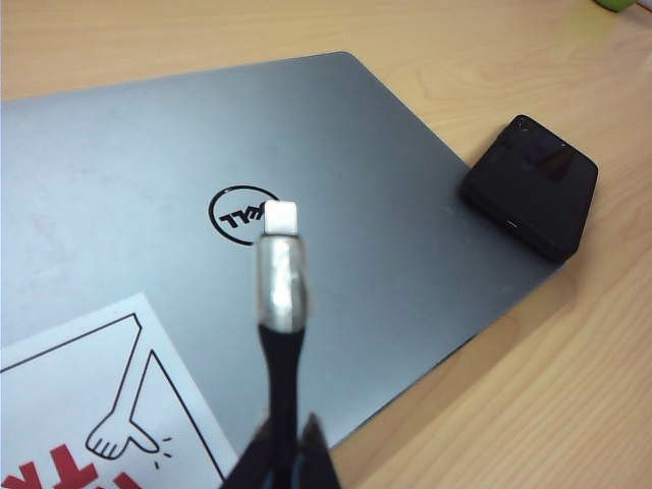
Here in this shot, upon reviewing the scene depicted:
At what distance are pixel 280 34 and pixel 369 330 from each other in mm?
290

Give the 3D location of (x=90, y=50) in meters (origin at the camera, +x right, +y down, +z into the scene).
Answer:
(-0.164, -0.131, 0.311)

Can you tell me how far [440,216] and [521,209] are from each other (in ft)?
0.172

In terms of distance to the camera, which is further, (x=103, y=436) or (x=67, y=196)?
(x=67, y=196)

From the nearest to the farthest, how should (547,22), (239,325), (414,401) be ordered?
(239,325) < (414,401) < (547,22)

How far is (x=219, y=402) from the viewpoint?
176mm

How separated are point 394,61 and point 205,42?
0.167 meters

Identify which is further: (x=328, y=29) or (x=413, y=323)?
(x=328, y=29)

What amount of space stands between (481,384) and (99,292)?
0.603 feet

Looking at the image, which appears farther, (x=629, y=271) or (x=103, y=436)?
(x=629, y=271)

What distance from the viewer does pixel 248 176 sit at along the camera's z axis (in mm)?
253

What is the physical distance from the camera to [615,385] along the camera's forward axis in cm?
26.0

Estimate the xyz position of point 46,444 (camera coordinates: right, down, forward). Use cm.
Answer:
(-9.5, 6.5, 15.2)

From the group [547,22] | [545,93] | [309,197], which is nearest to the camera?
[309,197]

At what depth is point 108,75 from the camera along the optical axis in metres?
0.301

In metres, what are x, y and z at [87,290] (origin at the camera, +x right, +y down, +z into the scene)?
(-0.100, 0.018, 0.188)

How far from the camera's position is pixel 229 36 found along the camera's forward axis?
37.0 centimetres

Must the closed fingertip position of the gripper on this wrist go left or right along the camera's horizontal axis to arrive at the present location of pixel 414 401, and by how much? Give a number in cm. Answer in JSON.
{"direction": "right", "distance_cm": 4.7}

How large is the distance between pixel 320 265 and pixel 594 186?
0.241 meters

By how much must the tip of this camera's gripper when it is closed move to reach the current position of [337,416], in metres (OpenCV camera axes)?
(0.010, 0.031, 0.092)

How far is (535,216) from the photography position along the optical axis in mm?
287

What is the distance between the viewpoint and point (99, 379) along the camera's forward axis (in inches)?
6.65

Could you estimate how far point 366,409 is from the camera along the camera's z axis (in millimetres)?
192

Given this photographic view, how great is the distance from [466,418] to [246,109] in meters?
0.214

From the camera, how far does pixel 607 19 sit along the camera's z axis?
2.225 feet

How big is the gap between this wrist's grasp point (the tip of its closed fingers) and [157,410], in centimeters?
9.4

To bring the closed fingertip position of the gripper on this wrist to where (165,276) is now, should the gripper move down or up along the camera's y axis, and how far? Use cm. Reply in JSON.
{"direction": "up", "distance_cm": 2.5}
